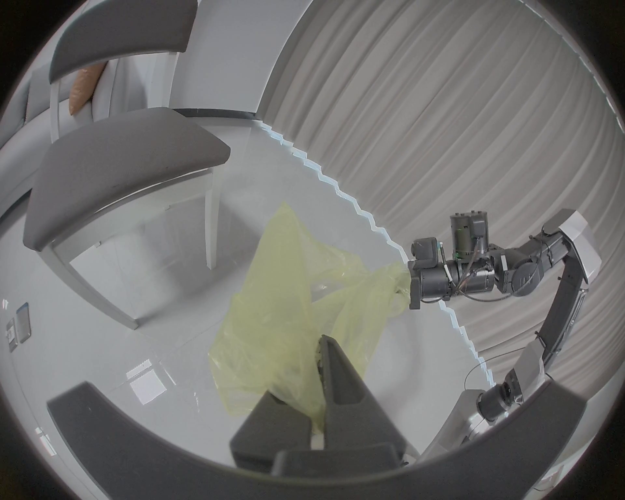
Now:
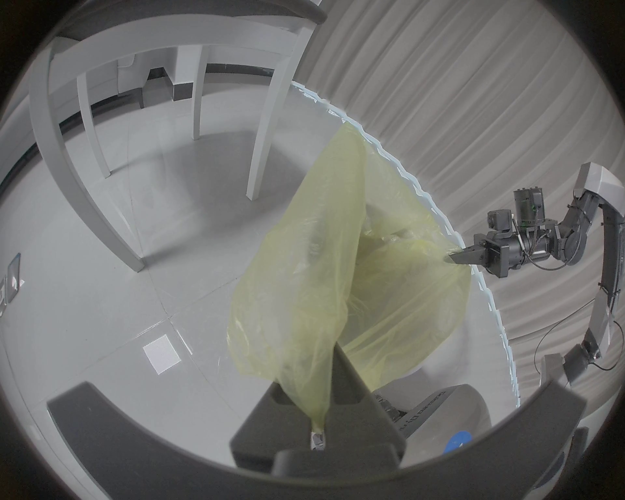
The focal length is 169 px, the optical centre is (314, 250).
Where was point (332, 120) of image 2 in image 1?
[294, 165]
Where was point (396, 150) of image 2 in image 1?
[353, 189]
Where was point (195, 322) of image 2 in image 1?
[176, 363]
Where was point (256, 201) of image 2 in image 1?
[214, 269]
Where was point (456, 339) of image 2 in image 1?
[404, 365]
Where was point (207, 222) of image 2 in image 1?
[179, 290]
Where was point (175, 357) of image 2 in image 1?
[162, 388]
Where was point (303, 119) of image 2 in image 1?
[263, 170]
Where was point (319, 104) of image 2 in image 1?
[284, 146]
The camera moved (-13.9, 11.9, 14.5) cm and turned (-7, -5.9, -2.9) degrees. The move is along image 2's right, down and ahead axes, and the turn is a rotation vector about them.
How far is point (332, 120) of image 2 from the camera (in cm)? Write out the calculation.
In image 1: (294, 165)
Lens distortion: too large to triangulate
Depth by eye ≈ 108.7 cm
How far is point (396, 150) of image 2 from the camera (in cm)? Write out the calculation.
In image 1: (353, 189)
Lens distortion: too large to triangulate
Depth by eye ≈ 111.5 cm
